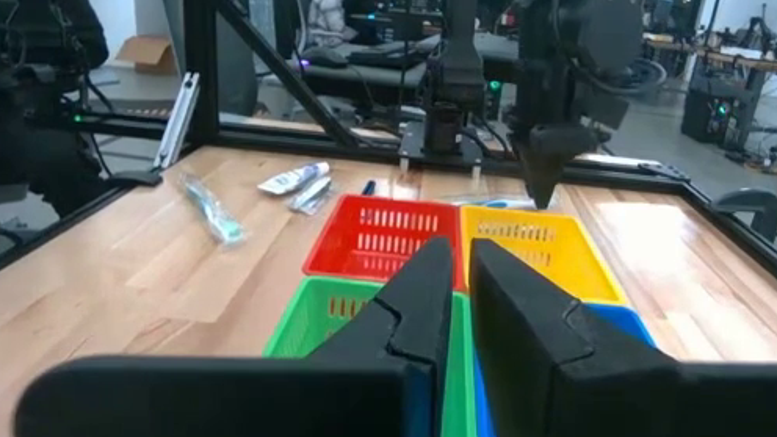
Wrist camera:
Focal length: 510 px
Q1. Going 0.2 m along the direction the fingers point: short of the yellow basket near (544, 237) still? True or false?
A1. True

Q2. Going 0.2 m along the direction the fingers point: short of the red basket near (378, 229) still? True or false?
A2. True

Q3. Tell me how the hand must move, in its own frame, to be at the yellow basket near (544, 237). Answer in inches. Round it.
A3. Right: 4 in, down: 7 in and forward: 13 in

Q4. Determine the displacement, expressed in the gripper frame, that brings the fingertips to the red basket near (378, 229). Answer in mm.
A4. Left: 54 mm, down: 171 mm and forward: 343 mm

